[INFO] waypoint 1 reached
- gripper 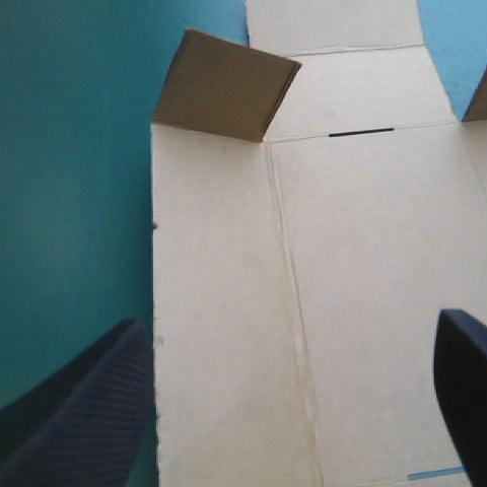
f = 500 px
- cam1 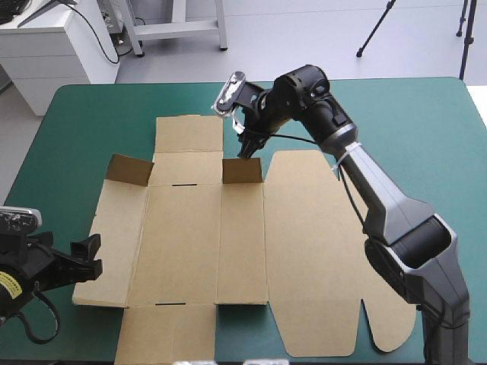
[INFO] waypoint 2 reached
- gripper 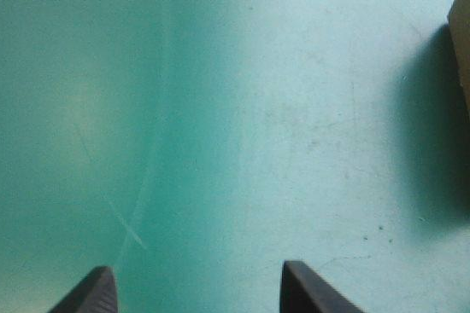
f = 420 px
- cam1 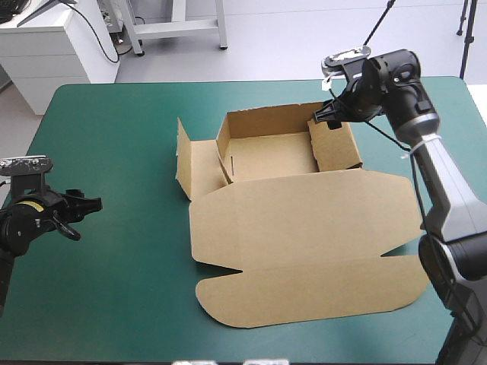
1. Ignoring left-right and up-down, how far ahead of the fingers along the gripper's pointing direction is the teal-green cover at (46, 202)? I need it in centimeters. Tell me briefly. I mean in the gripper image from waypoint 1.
Approx. 28.5 cm.
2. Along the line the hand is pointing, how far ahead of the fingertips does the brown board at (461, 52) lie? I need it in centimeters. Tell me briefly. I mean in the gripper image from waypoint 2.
About 24.5 cm, forward only.
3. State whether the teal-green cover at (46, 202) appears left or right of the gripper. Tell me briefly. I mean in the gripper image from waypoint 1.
I'd say left.
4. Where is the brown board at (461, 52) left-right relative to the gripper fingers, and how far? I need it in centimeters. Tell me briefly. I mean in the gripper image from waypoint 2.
21.0 cm right, roughly.
